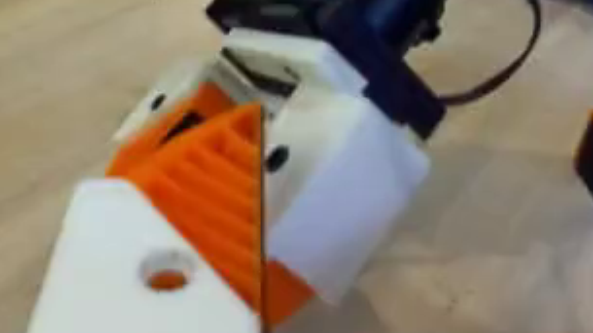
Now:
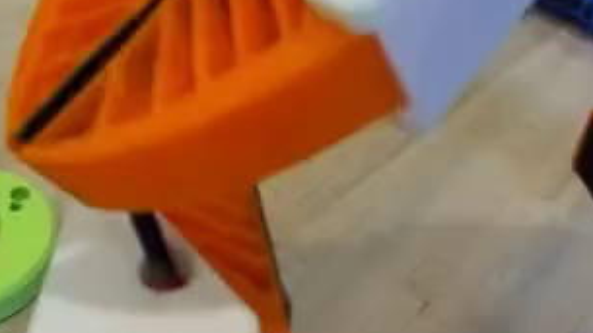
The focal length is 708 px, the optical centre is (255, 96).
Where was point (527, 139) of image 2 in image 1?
[548, 122]
